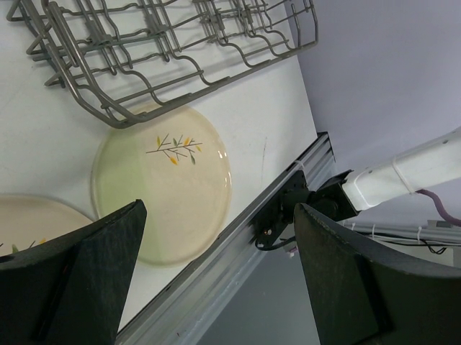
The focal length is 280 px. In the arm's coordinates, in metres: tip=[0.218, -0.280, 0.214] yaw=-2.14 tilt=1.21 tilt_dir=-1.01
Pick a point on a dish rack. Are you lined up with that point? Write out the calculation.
Dish rack: at (90, 46)
Where the gripper would land, going straight down: (73, 206)
Gap right in the image ≈ -0.001 m
Gap up in the image ≈ 0.167 m
Image right, in the arm's axes = (cos(yaw), sin(yaw)) = (cos(-2.14), sin(-2.14)) = (-0.539, -0.842)
Image up, in the arm's axes = (-sin(yaw), cos(yaw)) = (0.842, -0.539)
Move = gap right · image right + gap up · image up = -0.001 · (-0.539, -0.842) + 0.167 · (0.842, -0.539) = (0.141, -0.089) m
New position = tip + move = (0.218, -0.280) + (0.141, -0.089) = (0.359, -0.369) m
Length of the move = √(0.141² + (-0.089)²) = 0.167 m
Lined up (within 0.02 m)? 0.167 ≥ 0.02, so no
